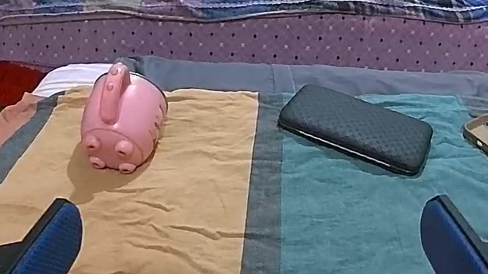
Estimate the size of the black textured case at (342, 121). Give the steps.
Actual span ≈ 15.3 cm
Opposite edges: (288, 101), (428, 154)
Apparent span = √((428 − 288)² + (154 − 101)²) = 150 px
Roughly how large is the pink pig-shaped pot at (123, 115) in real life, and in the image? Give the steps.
Actual span ≈ 8.9 cm
Opposite edges: (107, 168), (137, 75)
Apparent span = √((137 − 107)² + (168 − 75)²) = 98 px
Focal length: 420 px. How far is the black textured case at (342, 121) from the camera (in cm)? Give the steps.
Depth = focal length × actual span ÷ apparent span = 420 × 15.3 ÷ 150 = 42.8 cm
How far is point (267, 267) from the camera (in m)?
0.273
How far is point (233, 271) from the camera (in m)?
0.269
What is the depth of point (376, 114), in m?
0.422
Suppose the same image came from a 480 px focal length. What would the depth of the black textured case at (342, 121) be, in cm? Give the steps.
Depth = focal length × actual span ÷ apparent span = 480 × 15.3 ÷ 150 = 49.0 cm
